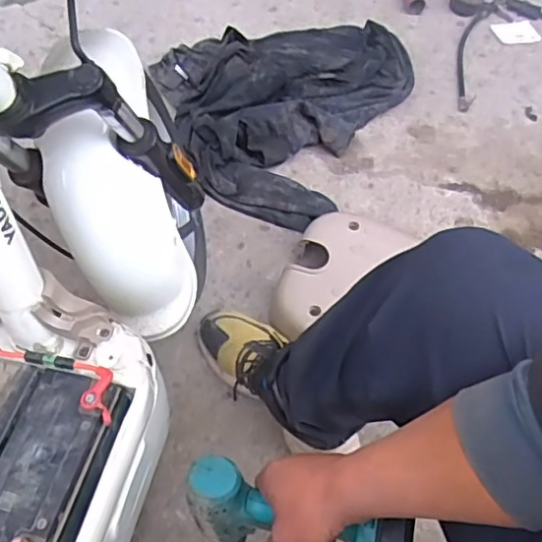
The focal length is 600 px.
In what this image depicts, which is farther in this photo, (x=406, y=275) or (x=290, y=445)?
(x=290, y=445)

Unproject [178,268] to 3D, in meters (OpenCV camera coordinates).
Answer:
(-0.111, -0.003, 0.727)

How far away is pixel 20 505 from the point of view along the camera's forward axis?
49.0 cm

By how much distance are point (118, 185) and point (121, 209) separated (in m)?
0.03

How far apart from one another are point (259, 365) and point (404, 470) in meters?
0.38

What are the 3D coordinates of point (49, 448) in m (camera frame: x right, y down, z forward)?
(-0.189, 0.151, 0.514)

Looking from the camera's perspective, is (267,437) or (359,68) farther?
(359,68)

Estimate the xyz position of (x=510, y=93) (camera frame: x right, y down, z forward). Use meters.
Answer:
(0.491, -0.363, 1.243)

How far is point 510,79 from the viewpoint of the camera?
128.4cm

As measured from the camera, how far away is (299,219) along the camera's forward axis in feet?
3.35

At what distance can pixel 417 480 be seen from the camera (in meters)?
0.40

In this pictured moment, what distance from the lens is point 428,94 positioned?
1230 millimetres

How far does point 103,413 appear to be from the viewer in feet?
1.74

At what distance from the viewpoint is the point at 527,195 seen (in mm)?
1107

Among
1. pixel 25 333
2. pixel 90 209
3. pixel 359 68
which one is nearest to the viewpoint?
pixel 25 333

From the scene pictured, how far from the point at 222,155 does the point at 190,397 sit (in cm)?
44.8

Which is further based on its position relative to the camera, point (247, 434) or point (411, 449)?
point (247, 434)

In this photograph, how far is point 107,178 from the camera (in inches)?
26.70

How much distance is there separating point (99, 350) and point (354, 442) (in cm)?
35.3

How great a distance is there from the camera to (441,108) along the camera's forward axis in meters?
1.21

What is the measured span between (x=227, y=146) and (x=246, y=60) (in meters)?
0.23

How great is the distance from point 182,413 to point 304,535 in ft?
1.35

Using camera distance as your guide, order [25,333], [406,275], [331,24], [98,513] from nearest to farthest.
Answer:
[406,275], [98,513], [25,333], [331,24]
